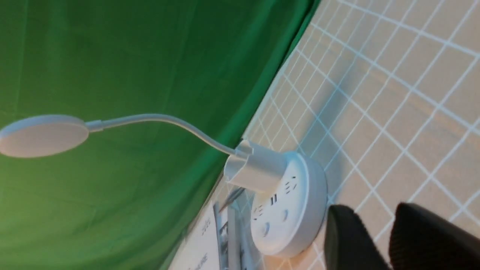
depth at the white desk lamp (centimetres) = 40.2
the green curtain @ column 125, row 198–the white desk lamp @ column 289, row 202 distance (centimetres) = 48.4
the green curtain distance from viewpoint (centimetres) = 76.4
